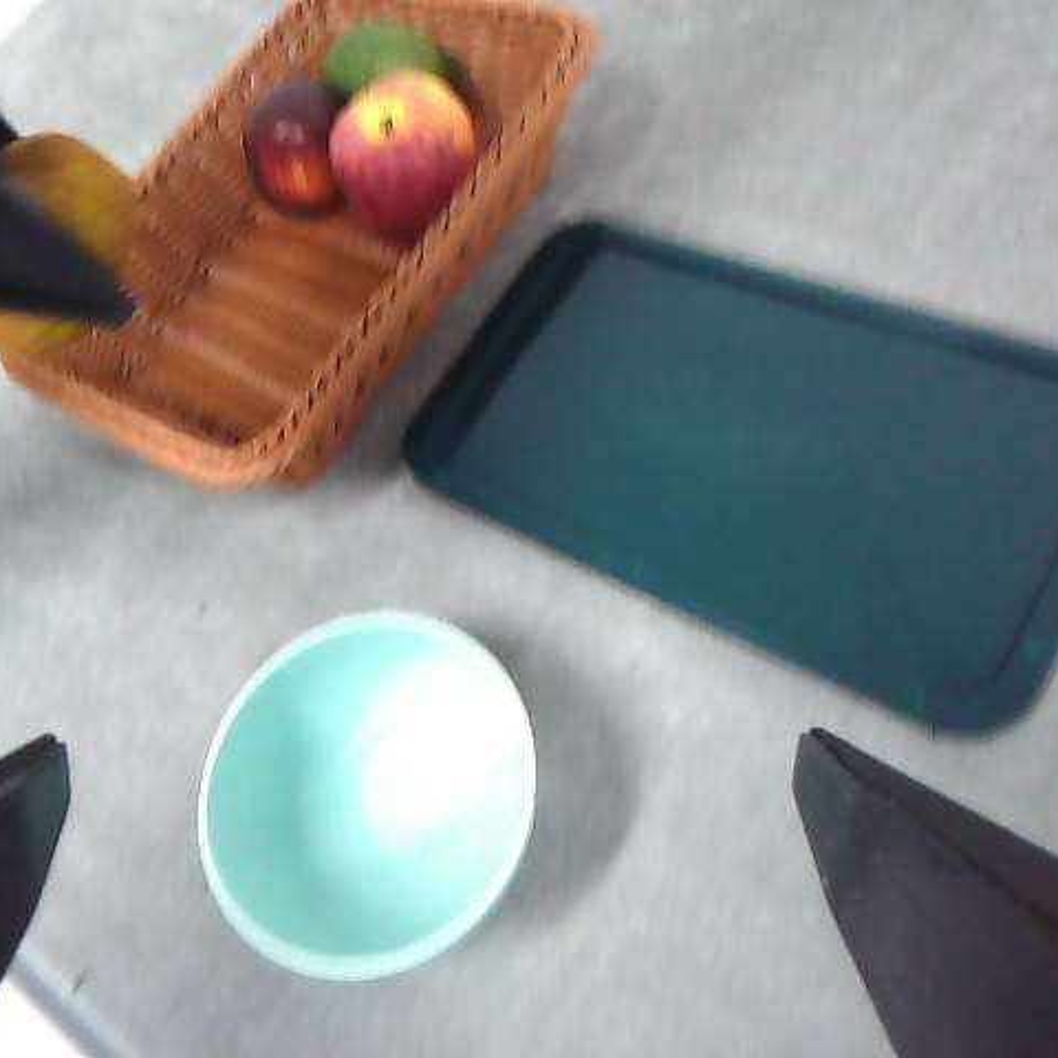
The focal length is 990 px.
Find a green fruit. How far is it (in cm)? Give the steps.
Position in the image: (382, 49)
Edges: (321, 65), (436, 42)
Size in pixels = √((436 - 321)² + (65 - 42)²) = 117 px
True size ≈ 6.1 cm
Depth = focal length · true size / size in pixels = 990 · 6.1 / 117 = 51.6 cm
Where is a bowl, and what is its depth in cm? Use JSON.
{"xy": [366, 796], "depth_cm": 39.0}
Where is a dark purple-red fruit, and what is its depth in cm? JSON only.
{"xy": [292, 139], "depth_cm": 49.5}
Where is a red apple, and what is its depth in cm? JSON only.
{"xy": [404, 144], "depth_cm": 45.1}
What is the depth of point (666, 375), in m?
0.435
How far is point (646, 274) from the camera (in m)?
0.465
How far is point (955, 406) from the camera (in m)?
0.389
